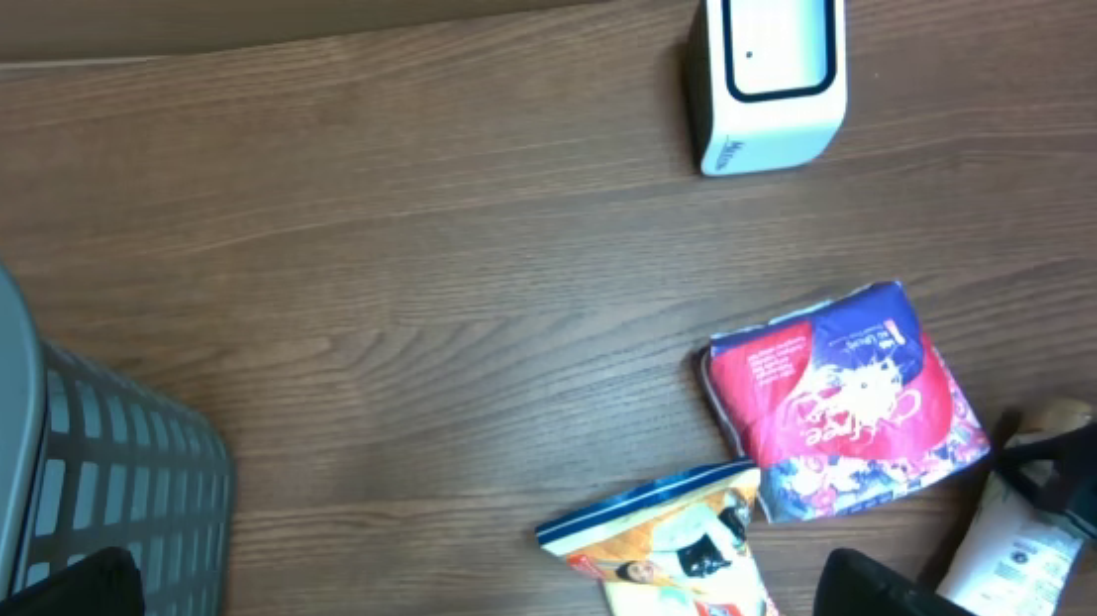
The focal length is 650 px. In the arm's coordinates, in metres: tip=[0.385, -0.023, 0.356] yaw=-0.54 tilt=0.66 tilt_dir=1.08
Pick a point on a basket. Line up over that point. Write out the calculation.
Basket: at (16, 462)
Going straight down, the gripper lands at: (487, 512)
Offset right in the image ≈ -0.143 m
Offset up in the image ≈ 0.020 m
Image right, in the arm's axes = (cos(yaw), sin(yaw)) = (cos(-0.54), sin(-0.54)) = (0.858, -0.514)
Image up, in the arm's axes = (-sin(yaw), cos(yaw)) = (0.514, 0.858)
Move = offset right × image right + offset up × image up = -0.143 × (0.858, -0.514) + 0.020 × (0.514, 0.858) = (-0.112, 0.091) m
Goal = tip + move = (0.385, -0.023) + (-0.112, 0.091) = (0.273, 0.068) m
Length of the move = √((-0.112)² + 0.091²) = 0.144 m
Lined up before moving (within 0.02 m)? 0.144 ≥ 0.02, so no
